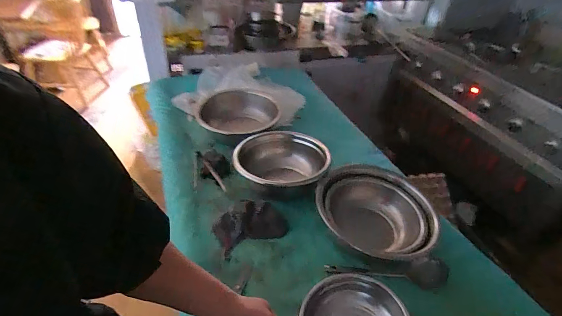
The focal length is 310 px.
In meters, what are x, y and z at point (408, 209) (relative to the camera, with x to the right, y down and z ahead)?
(0.387, 0.156, 0.928)

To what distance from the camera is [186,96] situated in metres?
1.60

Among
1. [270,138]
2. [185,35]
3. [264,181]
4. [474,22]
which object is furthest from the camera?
[185,35]

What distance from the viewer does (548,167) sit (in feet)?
5.07

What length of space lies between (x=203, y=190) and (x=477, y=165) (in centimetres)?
158.1

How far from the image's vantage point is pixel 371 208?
99.1cm

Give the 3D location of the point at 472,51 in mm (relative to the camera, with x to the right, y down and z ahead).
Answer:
(927, -513, 1483)

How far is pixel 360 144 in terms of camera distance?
62.98 inches

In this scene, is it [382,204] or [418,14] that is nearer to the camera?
[382,204]

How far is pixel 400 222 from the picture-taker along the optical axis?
3.054 ft

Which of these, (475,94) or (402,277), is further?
(475,94)

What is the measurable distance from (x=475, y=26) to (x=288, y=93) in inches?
34.73

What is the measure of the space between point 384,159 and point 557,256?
1.00 m

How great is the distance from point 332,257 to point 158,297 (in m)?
0.51

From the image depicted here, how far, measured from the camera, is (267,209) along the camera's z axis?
93.5 centimetres

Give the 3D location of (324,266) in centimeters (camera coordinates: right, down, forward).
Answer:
(11.8, 29.4, 83.3)

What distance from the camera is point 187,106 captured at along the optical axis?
1.58m

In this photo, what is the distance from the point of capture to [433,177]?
1590 mm

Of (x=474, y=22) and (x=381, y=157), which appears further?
(x=381, y=157)

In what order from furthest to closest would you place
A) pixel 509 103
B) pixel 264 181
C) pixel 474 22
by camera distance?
pixel 509 103 → pixel 474 22 → pixel 264 181

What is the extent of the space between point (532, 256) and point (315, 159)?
1.42 m

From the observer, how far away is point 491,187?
1.78m

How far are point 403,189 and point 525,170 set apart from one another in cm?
115.2
